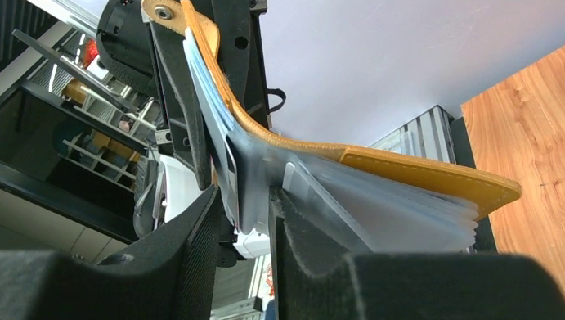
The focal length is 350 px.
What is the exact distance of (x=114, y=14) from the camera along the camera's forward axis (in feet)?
0.870

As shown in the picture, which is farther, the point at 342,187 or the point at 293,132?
the point at 293,132

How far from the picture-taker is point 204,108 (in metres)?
0.157

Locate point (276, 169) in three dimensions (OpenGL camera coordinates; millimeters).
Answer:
(-2, -3, -132)

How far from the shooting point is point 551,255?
0.420 m

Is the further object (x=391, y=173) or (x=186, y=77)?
(x=186, y=77)

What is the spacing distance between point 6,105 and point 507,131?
15.808 feet

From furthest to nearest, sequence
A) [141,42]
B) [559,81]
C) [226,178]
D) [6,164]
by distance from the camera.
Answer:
1. [6,164]
2. [559,81]
3. [141,42]
4. [226,178]

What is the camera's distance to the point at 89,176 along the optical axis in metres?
4.143

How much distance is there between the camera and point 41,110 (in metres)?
4.075

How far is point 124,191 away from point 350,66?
4.263 meters

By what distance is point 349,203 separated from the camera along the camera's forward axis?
12.8 cm

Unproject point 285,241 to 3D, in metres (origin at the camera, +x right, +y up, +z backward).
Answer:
(0.001, -0.021, -0.091)

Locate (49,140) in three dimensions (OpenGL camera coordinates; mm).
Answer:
(-2805, 234, -4034)

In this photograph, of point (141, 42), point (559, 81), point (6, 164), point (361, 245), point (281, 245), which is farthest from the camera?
point (6, 164)

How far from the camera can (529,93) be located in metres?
0.543

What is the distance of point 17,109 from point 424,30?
472.2cm

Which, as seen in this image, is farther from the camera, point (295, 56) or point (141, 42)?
point (295, 56)

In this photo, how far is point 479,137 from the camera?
580 millimetres

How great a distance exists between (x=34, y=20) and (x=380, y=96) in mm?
4633

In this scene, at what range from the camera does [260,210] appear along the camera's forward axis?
6.23 inches

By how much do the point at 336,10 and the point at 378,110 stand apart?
0.769 ft

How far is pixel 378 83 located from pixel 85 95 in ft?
13.591
